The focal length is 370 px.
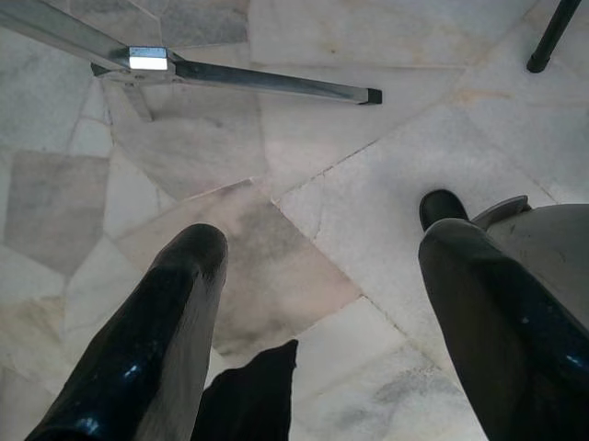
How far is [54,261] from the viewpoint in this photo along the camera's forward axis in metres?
0.795

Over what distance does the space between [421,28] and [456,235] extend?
58.7 cm

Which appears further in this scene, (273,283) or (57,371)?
(57,371)

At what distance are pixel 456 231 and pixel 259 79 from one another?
40.0 centimetres

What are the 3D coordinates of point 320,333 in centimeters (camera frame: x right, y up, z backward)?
(4.3, -20.1, -67.3)

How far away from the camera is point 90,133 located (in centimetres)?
71.9

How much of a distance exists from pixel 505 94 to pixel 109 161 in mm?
703

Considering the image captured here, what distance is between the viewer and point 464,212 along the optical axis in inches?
22.52

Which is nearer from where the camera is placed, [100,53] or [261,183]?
[100,53]

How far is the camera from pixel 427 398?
647 mm

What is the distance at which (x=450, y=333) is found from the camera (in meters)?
0.089

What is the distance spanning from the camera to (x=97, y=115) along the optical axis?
708 millimetres

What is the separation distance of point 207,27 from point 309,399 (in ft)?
2.290

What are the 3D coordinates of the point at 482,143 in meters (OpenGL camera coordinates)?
(0.290, 0.123, -0.576)

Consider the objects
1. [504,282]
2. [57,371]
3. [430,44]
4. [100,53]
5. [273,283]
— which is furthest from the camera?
[57,371]

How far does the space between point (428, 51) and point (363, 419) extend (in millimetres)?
645

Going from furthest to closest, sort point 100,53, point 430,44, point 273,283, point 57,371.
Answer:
point 57,371, point 273,283, point 430,44, point 100,53

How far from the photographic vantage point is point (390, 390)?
2.167 feet

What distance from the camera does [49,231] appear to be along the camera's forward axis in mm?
785

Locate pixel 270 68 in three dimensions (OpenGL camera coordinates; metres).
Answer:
(-0.045, 0.259, -0.620)

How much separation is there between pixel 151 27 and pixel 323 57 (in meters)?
0.317

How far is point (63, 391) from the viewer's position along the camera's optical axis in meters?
0.054
